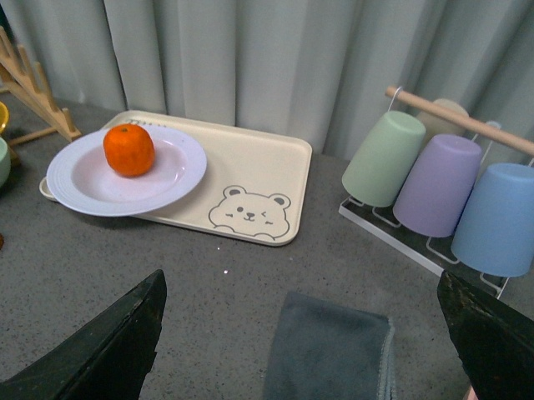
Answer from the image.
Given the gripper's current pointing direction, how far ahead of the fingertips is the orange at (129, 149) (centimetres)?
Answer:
That'd be 37.8 cm.
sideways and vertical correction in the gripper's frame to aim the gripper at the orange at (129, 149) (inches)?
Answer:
Move 8.2 in left and 4.0 in down.
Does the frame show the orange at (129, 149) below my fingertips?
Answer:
No.
